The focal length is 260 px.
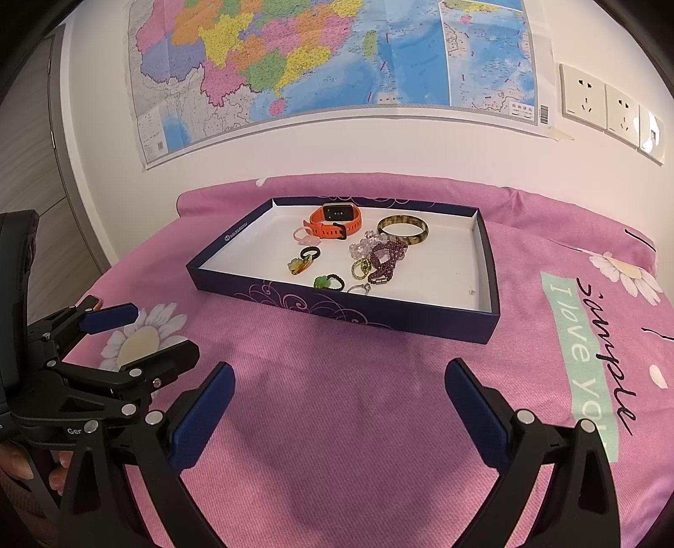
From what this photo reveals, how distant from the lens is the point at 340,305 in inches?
7.64

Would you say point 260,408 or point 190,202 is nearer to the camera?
point 260,408

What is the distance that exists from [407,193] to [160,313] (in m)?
0.367

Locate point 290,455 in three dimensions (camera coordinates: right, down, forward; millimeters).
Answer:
(-28, 95, 127)

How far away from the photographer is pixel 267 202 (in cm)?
36.3

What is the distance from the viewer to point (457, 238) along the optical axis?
279 mm

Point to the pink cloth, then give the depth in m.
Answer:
(337, 413), 0.146 m

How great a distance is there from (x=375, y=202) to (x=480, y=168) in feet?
0.573

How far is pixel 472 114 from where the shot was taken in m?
0.263

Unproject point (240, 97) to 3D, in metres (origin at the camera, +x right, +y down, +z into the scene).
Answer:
(-0.179, -0.358, 0.351)

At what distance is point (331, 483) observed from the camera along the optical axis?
0.112m

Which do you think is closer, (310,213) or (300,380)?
(300,380)

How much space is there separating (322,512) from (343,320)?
142 mm

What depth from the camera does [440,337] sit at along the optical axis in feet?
0.587

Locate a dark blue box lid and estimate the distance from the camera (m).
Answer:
(337, 310), 0.199 m

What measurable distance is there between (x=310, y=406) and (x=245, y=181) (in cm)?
46.2

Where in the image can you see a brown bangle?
(402, 229)

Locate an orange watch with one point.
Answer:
(334, 221)

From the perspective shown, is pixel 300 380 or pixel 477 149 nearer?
pixel 300 380

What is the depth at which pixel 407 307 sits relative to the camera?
0.561 ft

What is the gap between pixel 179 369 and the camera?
0.125 meters
